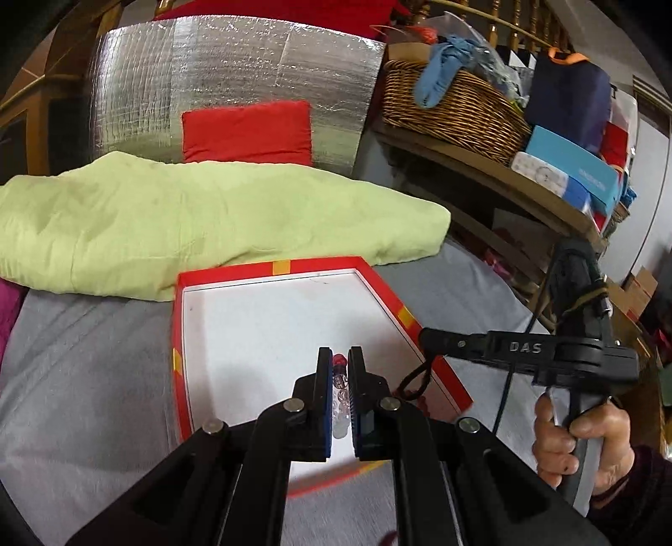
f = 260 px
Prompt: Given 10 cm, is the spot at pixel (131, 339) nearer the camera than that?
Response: No

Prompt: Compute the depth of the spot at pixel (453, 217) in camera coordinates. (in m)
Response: Somewhere near 0.851 m.

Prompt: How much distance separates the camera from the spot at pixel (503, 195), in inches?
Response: 19.3 in from the camera.

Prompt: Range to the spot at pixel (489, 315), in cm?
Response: About 40.5 cm.

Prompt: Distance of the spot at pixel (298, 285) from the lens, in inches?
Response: Roughly 13.7 in from the viewpoint.

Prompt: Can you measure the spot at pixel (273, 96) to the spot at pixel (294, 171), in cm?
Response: Roughly 43.4 cm.

